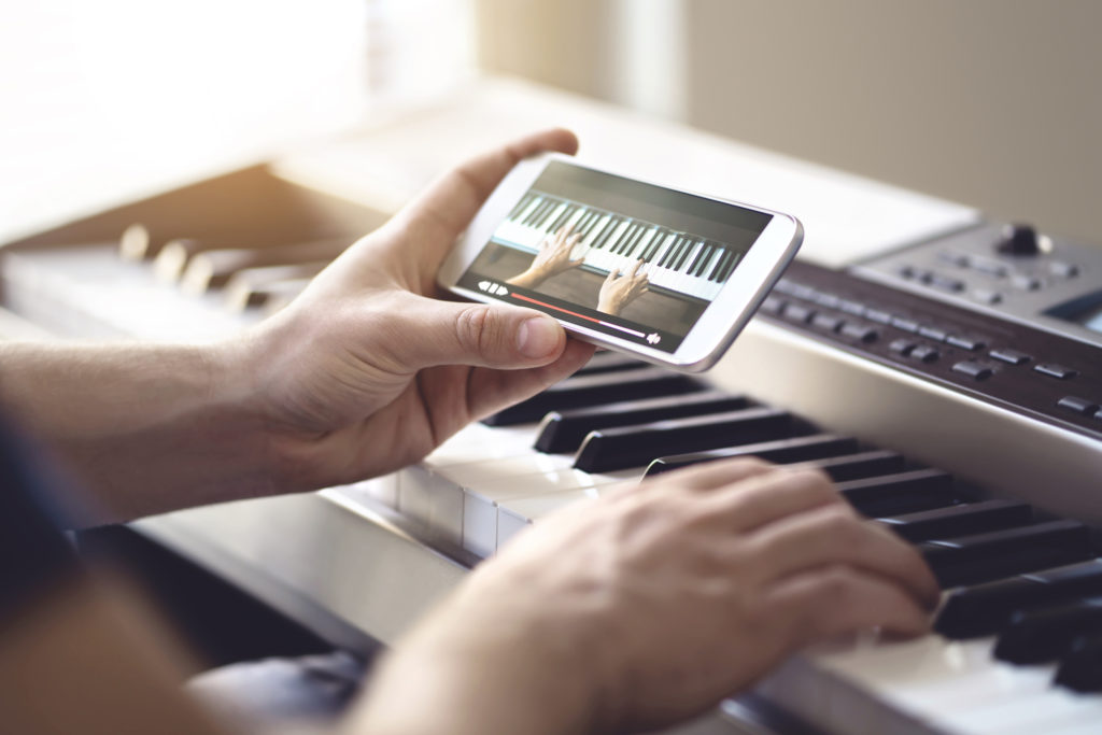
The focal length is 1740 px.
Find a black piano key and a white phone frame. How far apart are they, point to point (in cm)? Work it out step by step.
Black piano key: at (680, 437), depth ≈ 69.0 cm
White phone frame: at (716, 312), depth ≈ 62.0 cm
Offset in the image plane ≈ 4.8 cm
Depth offset = 69.0 - 62.0 = 7.0 cm
Total distance = sqrt(offset in the image plane^2 + depth offset^2) = sqrt(4.8^2 + 7.0^2) = 8.5 cm
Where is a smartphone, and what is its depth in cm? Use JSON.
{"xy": [623, 259], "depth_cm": 65.6}
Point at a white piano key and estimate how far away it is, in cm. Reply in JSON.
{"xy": [452, 483], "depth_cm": 66.8}
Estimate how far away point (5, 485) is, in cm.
49.8
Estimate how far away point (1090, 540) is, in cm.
62.6
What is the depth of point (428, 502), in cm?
68.5
